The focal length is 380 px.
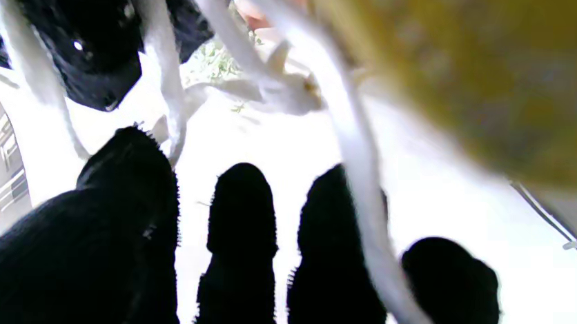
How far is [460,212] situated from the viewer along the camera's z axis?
1.348 feet

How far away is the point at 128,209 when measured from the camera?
67mm

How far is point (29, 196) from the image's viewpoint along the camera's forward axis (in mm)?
586

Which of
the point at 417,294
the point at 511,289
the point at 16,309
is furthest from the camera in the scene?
the point at 511,289

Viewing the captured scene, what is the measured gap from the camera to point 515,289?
0.384 m

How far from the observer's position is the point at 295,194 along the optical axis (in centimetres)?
45.9

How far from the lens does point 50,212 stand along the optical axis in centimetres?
5.9

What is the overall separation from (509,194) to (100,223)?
42.1 cm

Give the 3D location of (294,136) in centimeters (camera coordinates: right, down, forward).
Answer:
(0.5, -3.0, 47.3)

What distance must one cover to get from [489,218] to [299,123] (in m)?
0.222

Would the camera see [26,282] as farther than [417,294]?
No

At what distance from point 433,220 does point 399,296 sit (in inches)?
13.83

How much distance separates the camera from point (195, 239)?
0.476 m

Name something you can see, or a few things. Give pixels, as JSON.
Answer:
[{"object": "lace strand", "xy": [367, 191]}]

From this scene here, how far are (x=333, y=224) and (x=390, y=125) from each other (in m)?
0.375

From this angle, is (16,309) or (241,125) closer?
(16,309)

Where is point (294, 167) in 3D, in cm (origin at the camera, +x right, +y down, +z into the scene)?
(0.5, 0.7, 46.5)

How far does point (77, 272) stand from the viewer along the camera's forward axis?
5.4 centimetres
